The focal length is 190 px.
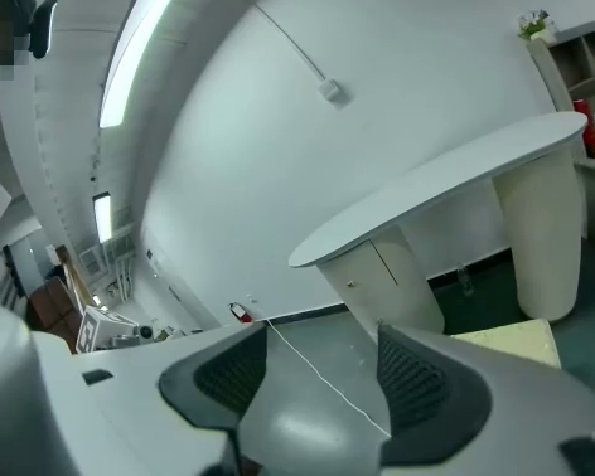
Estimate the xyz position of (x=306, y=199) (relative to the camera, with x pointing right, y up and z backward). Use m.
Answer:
(0.056, 0.238, -1.155)

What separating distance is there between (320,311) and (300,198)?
3.208 feet

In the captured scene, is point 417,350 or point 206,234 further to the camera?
point 206,234

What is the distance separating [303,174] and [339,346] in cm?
114.4

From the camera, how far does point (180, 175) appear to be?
5.378 feet

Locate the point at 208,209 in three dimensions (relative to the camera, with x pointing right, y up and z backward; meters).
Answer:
(-0.799, 0.251, -1.636)

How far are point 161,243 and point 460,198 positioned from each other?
3276 millimetres

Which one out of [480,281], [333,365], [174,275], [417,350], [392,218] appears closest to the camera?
[417,350]

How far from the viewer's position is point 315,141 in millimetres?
973

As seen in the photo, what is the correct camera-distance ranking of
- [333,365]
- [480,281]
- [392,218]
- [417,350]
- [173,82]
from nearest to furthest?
[417,350], [392,218], [480,281], [333,365], [173,82]

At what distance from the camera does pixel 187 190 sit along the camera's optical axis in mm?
1681

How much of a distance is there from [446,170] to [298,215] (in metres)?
0.89

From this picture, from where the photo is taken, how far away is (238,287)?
196.4 centimetres

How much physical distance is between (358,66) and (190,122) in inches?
51.95

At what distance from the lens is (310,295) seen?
1538 mm

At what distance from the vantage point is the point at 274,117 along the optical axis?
1.01 meters

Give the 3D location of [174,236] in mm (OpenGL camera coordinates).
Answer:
(-1526, 20, -2180)

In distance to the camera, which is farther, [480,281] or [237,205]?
[237,205]

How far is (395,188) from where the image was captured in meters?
0.72

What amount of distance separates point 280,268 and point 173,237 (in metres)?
1.59

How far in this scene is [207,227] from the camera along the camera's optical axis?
1.75m

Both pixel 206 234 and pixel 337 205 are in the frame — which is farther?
pixel 206 234

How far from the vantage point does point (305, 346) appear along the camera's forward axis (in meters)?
1.37
